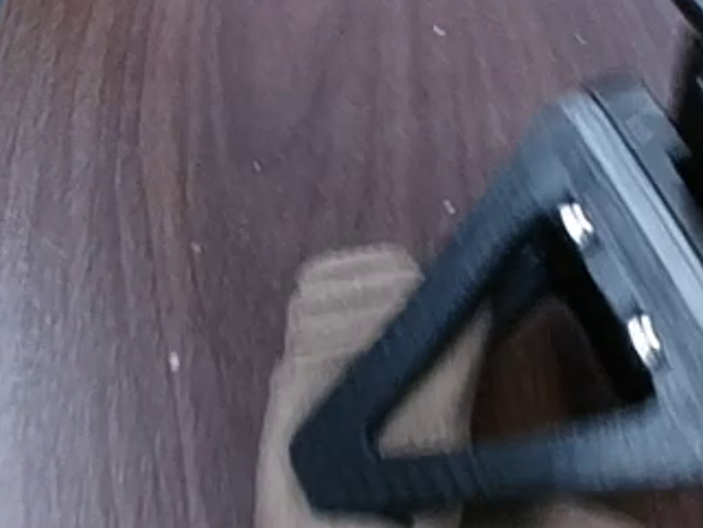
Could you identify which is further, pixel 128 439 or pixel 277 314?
pixel 277 314

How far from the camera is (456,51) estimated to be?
0.743ft

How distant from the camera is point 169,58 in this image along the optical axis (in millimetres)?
195

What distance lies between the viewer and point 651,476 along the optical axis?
0.322ft

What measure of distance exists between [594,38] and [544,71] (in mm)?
37

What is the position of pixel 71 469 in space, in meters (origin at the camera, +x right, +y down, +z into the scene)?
(-0.056, 0.039, 0.135)

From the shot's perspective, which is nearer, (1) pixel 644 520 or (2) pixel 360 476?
(2) pixel 360 476

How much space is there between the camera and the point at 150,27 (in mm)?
198

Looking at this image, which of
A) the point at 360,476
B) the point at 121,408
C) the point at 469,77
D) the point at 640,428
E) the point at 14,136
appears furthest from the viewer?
the point at 469,77

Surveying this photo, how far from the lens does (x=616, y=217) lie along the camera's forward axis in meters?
0.11

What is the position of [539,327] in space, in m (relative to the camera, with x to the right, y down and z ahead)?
(0.047, 0.016, 0.180)

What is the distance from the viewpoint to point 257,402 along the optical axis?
153 millimetres

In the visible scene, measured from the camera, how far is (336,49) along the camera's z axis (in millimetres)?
212

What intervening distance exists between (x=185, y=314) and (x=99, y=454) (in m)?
0.04

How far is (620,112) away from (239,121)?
10.6cm

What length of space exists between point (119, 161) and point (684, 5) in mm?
130

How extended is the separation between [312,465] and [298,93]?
11.0cm

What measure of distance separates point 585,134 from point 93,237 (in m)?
0.11

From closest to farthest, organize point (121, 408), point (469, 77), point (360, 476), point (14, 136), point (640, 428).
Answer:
point (640, 428), point (360, 476), point (121, 408), point (14, 136), point (469, 77)

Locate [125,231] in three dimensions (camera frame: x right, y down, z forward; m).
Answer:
(-0.052, -0.008, 0.165)

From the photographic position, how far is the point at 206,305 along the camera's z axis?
0.16 m

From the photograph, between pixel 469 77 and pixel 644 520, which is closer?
pixel 644 520

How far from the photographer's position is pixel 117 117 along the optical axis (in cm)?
18.0
